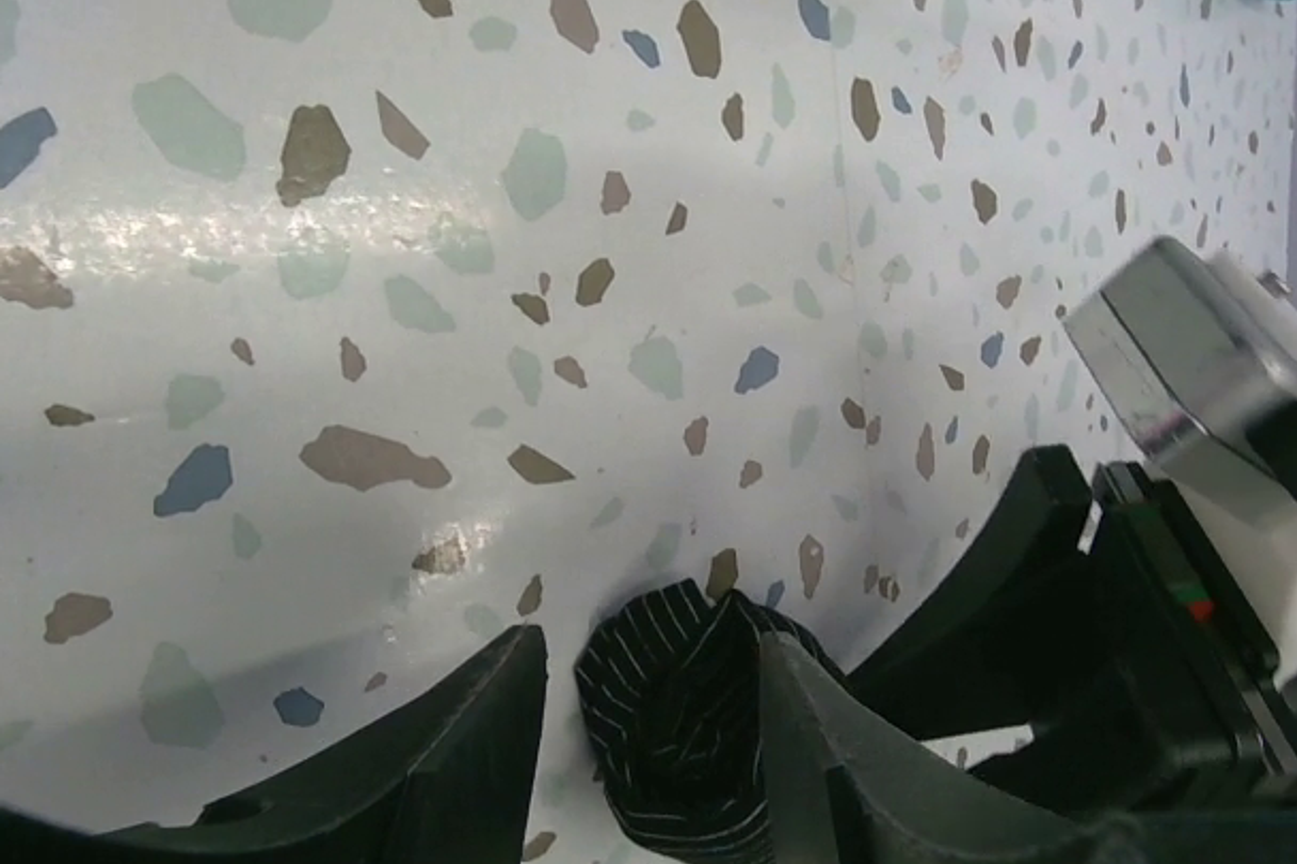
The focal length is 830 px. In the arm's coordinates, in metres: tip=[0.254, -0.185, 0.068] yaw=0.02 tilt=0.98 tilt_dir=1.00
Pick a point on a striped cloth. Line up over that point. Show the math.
Striped cloth: pixel (666, 673)
Where the gripper would land: (492, 597)
Error right in the image: about 0.036 m
Error up in the image: about -0.020 m
Image right, in the arm's axes = (cos(yaw), sin(yaw)) = (cos(0.02), sin(0.02)) = (1.000, 0.020)
Image up, in the arm's axes = (-sin(yaw), cos(yaw)) = (-0.020, 1.000)
Move = error right * image right + error up * image up = 0.036 * (1.000, 0.020) + (-0.020) * (-0.020, 1.000) = (0.036, -0.019) m
Goal = tip + move = (0.254, -0.185) + (0.036, -0.019) = (0.290, -0.204) m
Distance to move = sqrt(0.036^2 + (-0.019)^2) = 0.041 m
Lined up before the move (within 0.02 m)? 0.041 >= 0.02, so no
